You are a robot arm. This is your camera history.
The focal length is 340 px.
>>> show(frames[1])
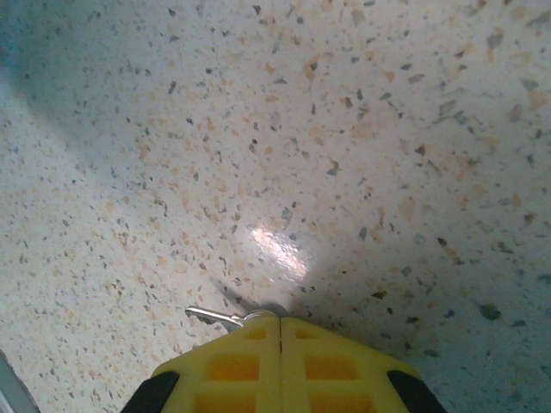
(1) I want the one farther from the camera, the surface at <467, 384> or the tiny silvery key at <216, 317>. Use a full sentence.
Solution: Of the surface at <467, 384> and the tiny silvery key at <216, 317>, the more distant from the viewpoint is the tiny silvery key at <216, 317>.
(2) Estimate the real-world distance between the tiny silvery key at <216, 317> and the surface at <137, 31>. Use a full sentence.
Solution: Measured in 3D, the distance from the tiny silvery key at <216, 317> to the surface at <137, 31> is 97 millimeters.
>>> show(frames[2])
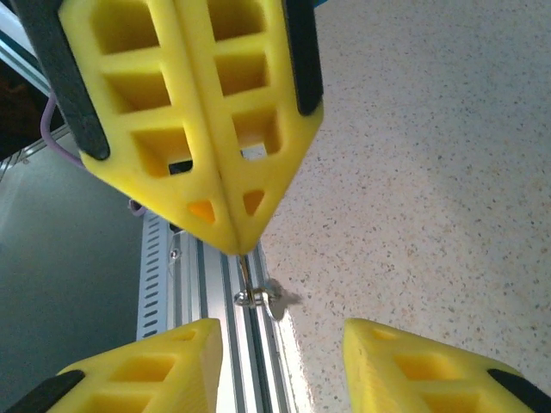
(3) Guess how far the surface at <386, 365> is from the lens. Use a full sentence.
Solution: Looking through the camera, the surface at <386, 365> is about 65 millimeters away.
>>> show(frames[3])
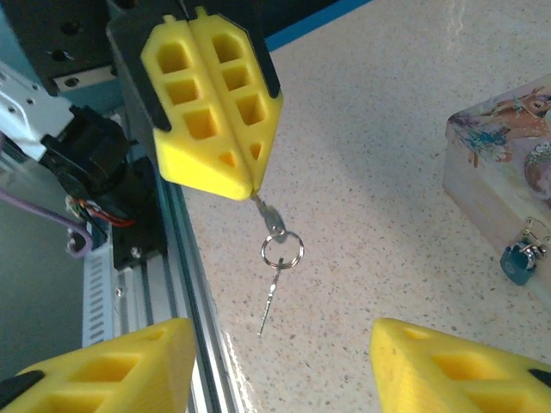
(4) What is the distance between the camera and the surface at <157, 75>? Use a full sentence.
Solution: Along the camera's viewing axis, the surface at <157, 75> is 109 millimeters out.
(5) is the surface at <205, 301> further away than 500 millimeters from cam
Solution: no
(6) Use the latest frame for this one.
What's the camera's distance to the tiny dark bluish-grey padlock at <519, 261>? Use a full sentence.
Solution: The estimated depth of the tiny dark bluish-grey padlock at <519, 261> from the camera is 254 millimeters.
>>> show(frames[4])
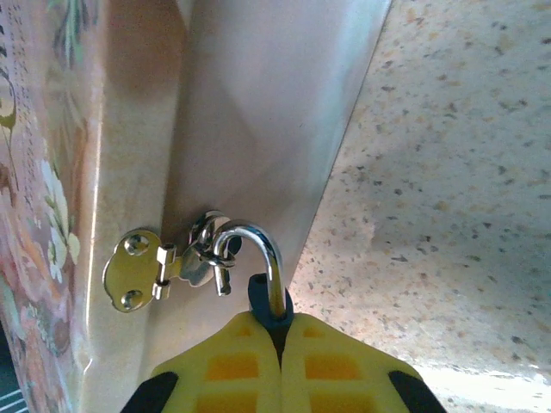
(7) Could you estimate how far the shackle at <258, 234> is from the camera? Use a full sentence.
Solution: The shackle at <258, 234> appears at a camera distance of 78 millimeters.
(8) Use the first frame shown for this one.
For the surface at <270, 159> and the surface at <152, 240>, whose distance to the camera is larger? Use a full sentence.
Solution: Between the surface at <270, 159> and the surface at <152, 240>, the greater distance from the camera belongs to the surface at <152, 240>.
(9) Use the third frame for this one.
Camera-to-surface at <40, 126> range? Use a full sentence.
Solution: The camera sees the surface at <40, 126> at a depth of 340 millimeters.
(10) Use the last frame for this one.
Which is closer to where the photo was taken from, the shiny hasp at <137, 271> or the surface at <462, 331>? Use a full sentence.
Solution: Comparing the shiny hasp at <137, 271> with the surface at <462, 331>, the nearer to the camera is the shiny hasp at <137, 271>.
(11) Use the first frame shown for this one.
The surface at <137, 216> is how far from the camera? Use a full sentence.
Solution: The distance between the lens and the surface at <137, 216> is 121 millimeters.
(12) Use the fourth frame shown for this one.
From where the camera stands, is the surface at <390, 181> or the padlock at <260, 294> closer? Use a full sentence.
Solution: Of the surface at <390, 181> and the padlock at <260, 294>, the one in front from the camera's view is the padlock at <260, 294>.
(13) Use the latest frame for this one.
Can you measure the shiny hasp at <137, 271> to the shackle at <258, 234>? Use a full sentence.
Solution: Going straight from the shiny hasp at <137, 271> to the shackle at <258, 234> covers 28 millimeters.
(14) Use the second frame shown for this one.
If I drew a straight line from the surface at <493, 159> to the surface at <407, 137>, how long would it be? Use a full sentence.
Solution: Measured in 3D, the distance from the surface at <493, 159> to the surface at <407, 137> is 80 millimeters.
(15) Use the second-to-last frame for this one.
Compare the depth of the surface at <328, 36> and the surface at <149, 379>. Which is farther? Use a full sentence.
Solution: Of the two, the surface at <328, 36> and the surface at <149, 379>, the farther is the surface at <328, 36>.
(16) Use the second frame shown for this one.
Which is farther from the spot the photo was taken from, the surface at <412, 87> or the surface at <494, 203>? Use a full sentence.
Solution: Given the surface at <412, 87> and the surface at <494, 203>, the farther one from the lens is the surface at <412, 87>.
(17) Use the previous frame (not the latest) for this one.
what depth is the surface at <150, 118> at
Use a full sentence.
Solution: The estimated depth of the surface at <150, 118> from the camera is 108 millimeters.
